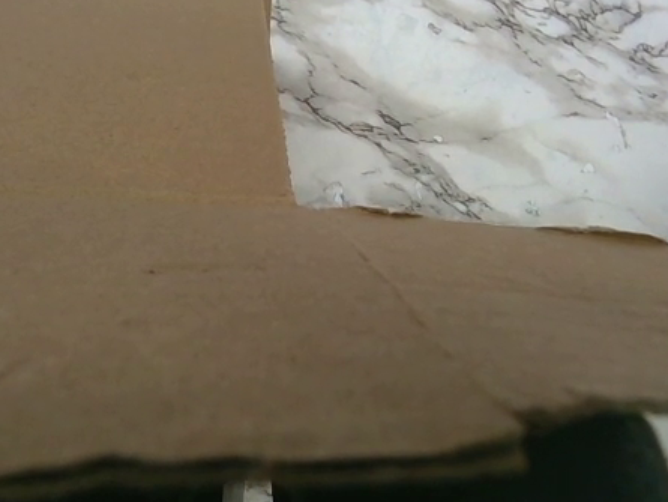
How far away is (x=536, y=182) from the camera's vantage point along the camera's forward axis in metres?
0.30

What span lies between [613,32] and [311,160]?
7.50 inches

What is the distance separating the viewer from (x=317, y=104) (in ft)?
0.93

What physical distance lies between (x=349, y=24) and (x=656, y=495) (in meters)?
0.29

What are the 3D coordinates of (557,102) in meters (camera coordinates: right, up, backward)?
(0.116, 0.077, -0.312)

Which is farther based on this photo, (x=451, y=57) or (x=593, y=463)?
(x=451, y=57)

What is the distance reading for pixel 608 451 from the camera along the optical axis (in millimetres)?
34

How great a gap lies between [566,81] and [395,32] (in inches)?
3.74

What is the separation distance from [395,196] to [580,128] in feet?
0.36

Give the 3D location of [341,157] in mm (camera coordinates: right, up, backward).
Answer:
(3, 45, -281)

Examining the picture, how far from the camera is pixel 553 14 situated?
325mm

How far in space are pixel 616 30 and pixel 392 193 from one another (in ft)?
0.55

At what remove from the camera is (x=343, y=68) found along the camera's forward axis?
0.29 meters

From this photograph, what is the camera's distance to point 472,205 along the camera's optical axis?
0.29 meters

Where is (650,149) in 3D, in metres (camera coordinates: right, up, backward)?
(0.165, 0.053, -0.317)

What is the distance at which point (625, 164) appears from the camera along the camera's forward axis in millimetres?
312

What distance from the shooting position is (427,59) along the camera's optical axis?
0.30m

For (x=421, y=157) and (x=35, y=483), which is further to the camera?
(x=421, y=157)

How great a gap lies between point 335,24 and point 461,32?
68 mm

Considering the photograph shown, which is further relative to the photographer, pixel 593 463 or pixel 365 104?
pixel 365 104

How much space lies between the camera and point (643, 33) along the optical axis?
0.33 meters
